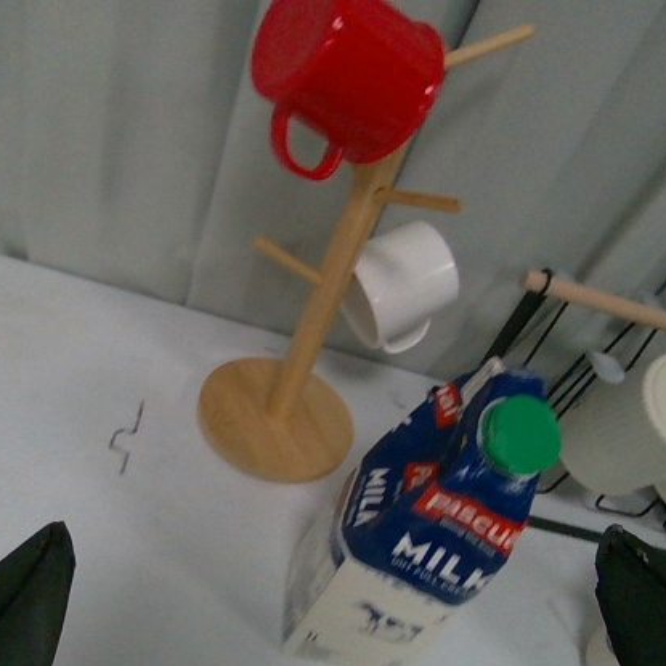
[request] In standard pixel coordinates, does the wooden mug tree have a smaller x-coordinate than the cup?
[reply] Yes.
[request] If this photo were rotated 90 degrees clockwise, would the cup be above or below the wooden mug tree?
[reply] Below.
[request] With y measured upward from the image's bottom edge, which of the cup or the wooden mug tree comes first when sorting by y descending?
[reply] The cup.
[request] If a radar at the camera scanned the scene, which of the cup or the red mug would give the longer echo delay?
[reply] The cup.
